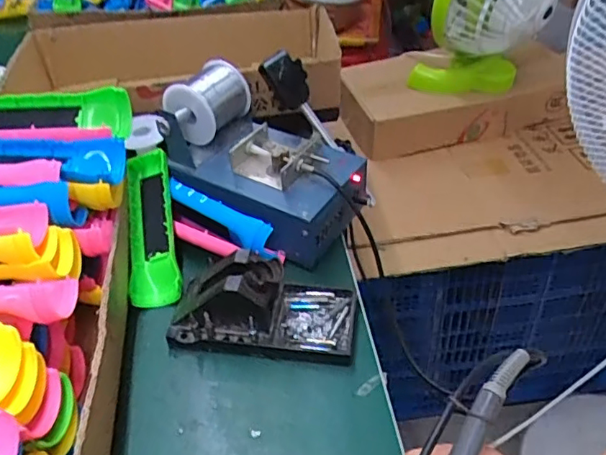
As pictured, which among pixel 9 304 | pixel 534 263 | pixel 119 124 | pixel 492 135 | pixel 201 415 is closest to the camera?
pixel 9 304

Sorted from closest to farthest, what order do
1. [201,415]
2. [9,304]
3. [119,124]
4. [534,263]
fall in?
[9,304], [201,415], [119,124], [534,263]

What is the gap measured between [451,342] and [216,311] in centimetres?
68.9

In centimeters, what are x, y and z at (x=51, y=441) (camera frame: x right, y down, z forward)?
(-16.5, 14.0, 36.2)

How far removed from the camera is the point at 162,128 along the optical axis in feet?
1.809

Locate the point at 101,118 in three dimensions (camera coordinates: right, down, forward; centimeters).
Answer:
(-19.2, -10.4, 52.5)

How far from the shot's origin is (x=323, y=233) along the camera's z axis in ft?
1.735

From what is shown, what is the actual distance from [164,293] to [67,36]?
18.80 inches

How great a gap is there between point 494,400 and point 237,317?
0.234 m

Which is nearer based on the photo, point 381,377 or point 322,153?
point 381,377

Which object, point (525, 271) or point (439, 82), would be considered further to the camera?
point (439, 82)

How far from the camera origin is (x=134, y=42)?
2.819 ft

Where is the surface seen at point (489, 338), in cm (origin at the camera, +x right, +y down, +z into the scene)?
(35.0, 20.7, 103.5)

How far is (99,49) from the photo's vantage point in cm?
83.4

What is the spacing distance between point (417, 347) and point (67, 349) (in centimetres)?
72.8

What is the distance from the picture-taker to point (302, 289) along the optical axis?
1.685 feet

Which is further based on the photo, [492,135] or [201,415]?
[492,135]

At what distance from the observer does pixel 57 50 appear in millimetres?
806

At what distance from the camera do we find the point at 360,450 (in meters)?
0.415

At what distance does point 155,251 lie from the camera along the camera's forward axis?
53.4 cm

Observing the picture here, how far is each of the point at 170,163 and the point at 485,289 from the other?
603 mm

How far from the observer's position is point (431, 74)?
0.972 m

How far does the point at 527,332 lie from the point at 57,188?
89.8 cm
